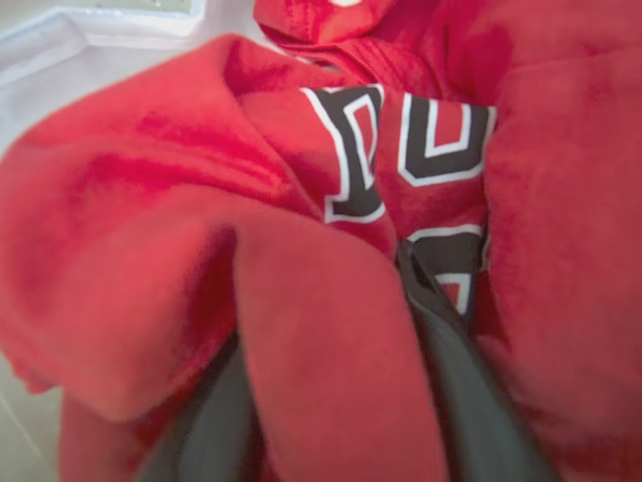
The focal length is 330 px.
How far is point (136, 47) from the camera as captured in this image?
0.205 meters

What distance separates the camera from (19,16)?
0.211 meters

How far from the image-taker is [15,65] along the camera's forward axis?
214 millimetres

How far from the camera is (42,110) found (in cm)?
21.3

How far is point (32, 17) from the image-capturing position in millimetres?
210

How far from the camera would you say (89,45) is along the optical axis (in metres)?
0.208

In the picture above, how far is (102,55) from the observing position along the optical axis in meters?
0.207

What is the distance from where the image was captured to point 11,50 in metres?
0.214

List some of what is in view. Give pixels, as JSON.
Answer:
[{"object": "clothing", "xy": [134, 200]}]
